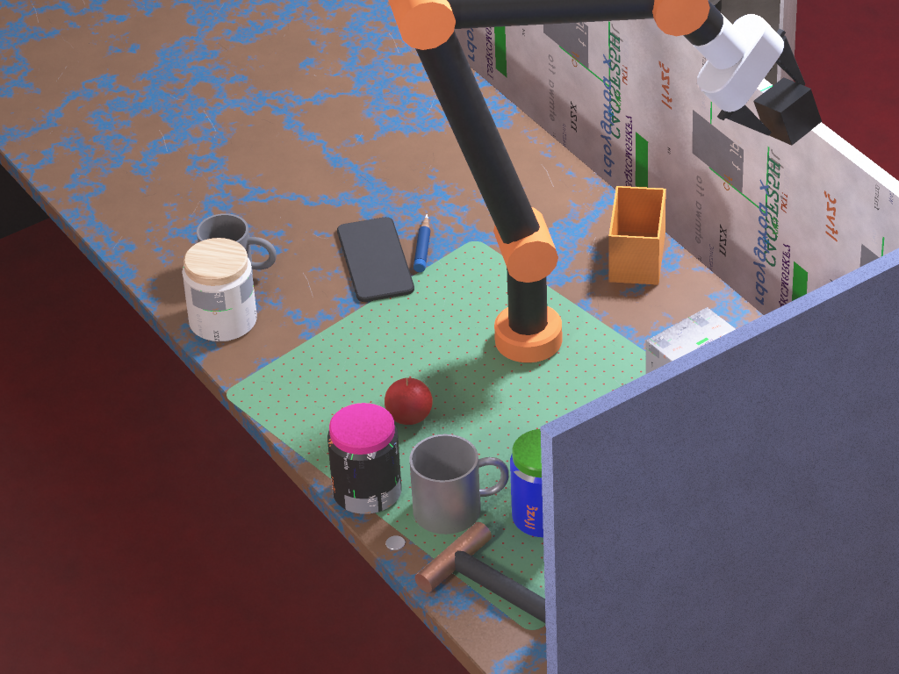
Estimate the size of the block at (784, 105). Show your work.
Physical size ≈ 7.2 cm
Edge pixels: (771, 88), (806, 133)
Apparent size = √((806 - 771)² + (133 - 88)²) = 57 px
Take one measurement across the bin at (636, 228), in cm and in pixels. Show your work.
Physical size ≈ 13.4 cm
Edge pixels: (634, 283), (639, 187)
Apparent size = √((639 - 634)² + (283 - 187)²) = 96 px
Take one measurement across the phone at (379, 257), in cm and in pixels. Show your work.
Physical size ≈ 7.8 cm
Edge pixels: (347, 267), (402, 251)
Apparent size = √((402 - 347)² + (267 - 251)²) = 57 px
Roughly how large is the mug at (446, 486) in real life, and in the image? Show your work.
Physical size ≈ 11.8 cm
Edge pixels: (423, 527), (472, 444)
Apparent size = √((472 - 423)² + (527 - 444)²) = 96 px
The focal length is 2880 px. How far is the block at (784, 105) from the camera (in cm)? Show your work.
Depth = focal length · physical size / apparent size = 2880 · 7.2 / 57 = 363.8 cm
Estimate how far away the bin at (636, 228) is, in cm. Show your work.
Depth = focal length · physical size / apparent size = 2880 · 13.4 / 96 = 402.0 cm
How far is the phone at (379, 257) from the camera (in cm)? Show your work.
Depth = focal length · physical size / apparent size = 2880 · 7.8 / 57 = 394.1 cm
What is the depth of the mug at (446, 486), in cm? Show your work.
Depth = focal length · physical size / apparent size = 2880 · 11.8 / 96 = 354.0 cm
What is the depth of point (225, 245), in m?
3.729
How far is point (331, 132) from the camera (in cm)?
408.1
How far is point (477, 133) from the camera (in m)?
3.455
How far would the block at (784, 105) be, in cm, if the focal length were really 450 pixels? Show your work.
Depth = focal length · physical size / apparent size = 450 · 7.2 / 57 = 56.8 cm
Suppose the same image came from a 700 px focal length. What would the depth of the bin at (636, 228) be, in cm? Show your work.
Depth = focal length · physical size / apparent size = 700 · 13.4 / 96 = 97.7 cm
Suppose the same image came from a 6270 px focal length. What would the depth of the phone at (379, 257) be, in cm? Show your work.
Depth = focal length · physical size / apparent size = 6270 · 7.8 / 57 = 858.0 cm
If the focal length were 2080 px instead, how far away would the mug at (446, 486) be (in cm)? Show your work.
Depth = focal length · physical size / apparent size = 2080 · 11.8 / 96 = 255.7 cm
